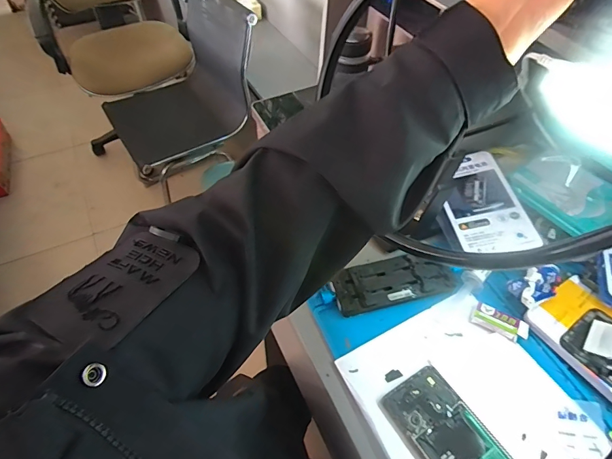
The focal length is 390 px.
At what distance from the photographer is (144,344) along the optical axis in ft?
0.677

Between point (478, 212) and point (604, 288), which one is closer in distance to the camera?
point (604, 288)

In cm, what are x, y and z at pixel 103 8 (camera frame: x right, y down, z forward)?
(-88.3, -96.5, 164.7)

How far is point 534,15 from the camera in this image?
29.5 centimetres

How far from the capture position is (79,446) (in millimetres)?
161

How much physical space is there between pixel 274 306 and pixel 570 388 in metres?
0.372

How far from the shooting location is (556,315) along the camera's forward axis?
48.2cm

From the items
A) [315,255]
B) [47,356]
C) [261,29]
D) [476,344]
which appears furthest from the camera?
[261,29]

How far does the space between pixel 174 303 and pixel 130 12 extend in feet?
8.079

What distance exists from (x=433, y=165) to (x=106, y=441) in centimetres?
27.6

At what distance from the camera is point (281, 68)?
5.622 ft

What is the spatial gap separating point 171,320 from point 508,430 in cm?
38.4

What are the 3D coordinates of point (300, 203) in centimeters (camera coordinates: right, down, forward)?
(-0.4, -1.8, 27.6)

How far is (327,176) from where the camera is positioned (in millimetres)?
279

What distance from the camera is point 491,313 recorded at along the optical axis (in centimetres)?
48.9

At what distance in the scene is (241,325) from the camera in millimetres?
255

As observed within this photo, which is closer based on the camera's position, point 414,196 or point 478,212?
point 414,196

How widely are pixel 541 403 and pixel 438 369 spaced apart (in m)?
0.106

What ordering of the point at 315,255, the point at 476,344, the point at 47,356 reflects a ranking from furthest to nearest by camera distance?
the point at 476,344 → the point at 315,255 → the point at 47,356

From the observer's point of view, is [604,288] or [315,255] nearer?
[315,255]

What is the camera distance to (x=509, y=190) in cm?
55.6

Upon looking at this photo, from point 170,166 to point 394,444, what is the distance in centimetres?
106.8

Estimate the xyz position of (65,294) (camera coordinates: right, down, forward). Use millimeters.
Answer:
(-142, 38, 221)
